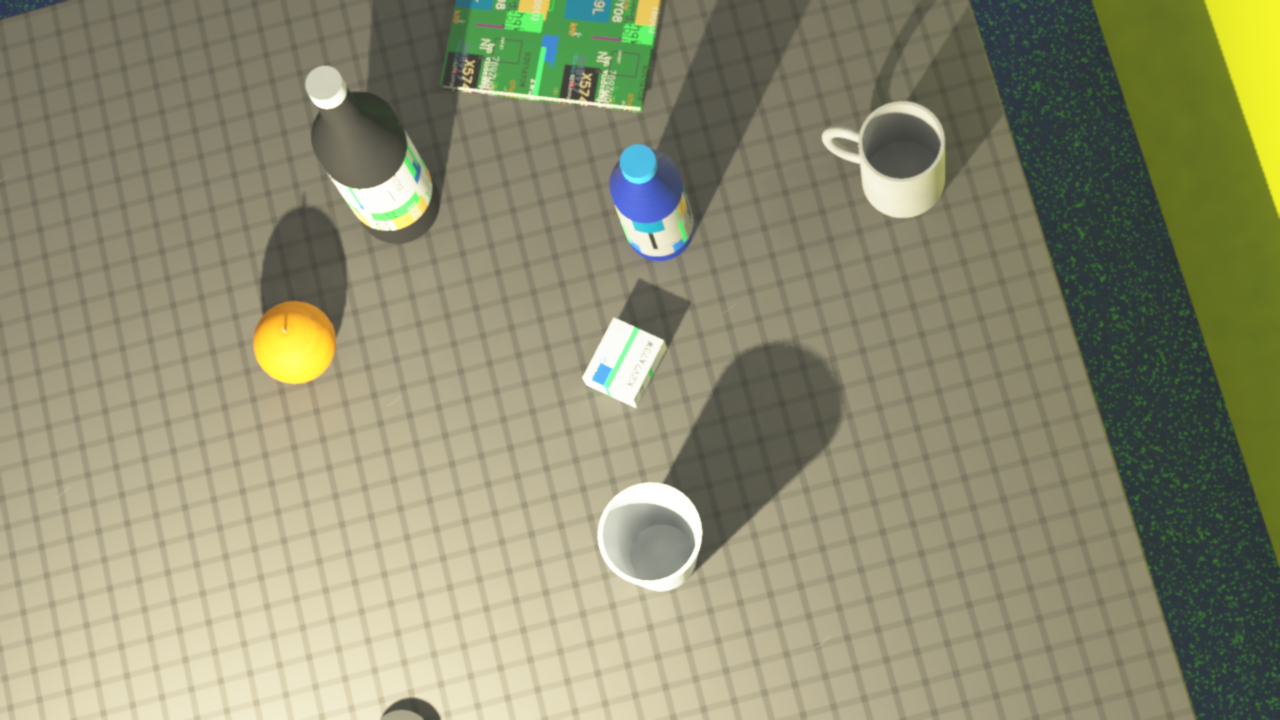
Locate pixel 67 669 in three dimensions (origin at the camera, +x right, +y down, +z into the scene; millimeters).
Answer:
(-506, 273, 2306)

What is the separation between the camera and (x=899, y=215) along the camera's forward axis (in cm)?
232.4

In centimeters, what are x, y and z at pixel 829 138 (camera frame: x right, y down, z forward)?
(16.6, -19.4, 228.8)

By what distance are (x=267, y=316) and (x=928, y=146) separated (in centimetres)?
60.7

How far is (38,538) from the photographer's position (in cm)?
234.2

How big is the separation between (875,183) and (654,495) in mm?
335

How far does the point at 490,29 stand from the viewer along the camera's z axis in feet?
7.914

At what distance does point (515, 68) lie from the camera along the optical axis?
7.871 ft

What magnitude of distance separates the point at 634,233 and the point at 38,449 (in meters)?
0.579

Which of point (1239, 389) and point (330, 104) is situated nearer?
point (330, 104)

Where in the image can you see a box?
(625, 362)

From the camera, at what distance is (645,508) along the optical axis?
7.336 ft

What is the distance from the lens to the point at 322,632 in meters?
2.289

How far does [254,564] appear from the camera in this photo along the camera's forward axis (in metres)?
2.312

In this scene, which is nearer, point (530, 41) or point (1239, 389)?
point (530, 41)

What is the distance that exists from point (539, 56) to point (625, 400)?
339mm

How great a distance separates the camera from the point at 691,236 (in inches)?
92.13

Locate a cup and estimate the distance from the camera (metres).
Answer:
(651,536), 2.274 metres

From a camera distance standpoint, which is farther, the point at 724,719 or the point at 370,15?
the point at 370,15
